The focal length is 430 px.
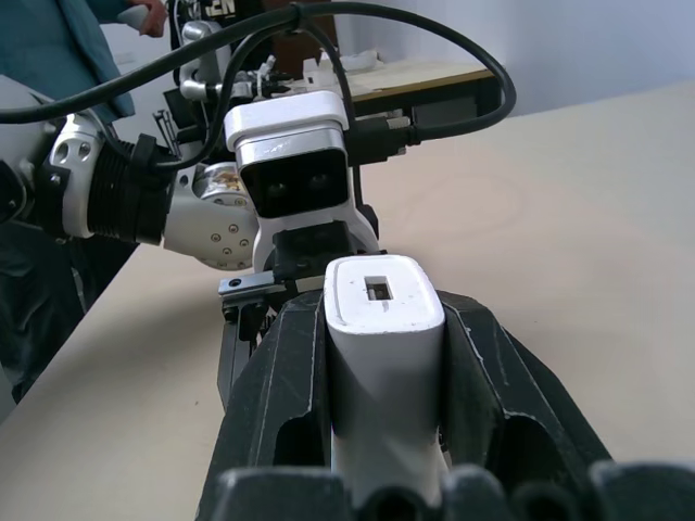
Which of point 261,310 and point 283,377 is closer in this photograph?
point 283,377

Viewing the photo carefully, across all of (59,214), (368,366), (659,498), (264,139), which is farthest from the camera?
(59,214)

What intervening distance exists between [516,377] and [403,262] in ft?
0.13

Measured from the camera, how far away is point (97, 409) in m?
0.24

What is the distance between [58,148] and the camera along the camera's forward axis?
23.1 cm

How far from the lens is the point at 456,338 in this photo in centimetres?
7.3

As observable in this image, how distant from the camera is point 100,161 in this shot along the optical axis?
23.3 centimetres

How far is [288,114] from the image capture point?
0.527 feet

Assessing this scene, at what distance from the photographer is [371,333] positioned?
2.81 inches

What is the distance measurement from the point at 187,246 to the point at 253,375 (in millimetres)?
215

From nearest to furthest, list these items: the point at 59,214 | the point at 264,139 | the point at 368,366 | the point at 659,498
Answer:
the point at 659,498 < the point at 368,366 < the point at 264,139 < the point at 59,214

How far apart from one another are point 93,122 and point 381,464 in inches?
9.42

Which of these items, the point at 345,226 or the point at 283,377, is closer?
the point at 283,377

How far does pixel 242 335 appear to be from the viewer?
0.18 meters

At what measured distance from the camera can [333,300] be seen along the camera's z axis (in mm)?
82

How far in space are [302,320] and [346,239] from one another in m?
0.12

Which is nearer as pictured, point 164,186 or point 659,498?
point 659,498

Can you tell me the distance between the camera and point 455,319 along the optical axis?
0.249 feet

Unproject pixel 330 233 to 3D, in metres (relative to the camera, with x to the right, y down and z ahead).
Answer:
(-0.005, -0.012, 0.193)

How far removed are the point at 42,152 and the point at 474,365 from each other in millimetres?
259

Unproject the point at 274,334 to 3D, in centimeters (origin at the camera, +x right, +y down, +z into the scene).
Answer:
(-1.2, 1.3, 7.5)

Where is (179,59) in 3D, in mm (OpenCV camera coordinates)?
(-61, -75, 160)

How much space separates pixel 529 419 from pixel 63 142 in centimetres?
26.0
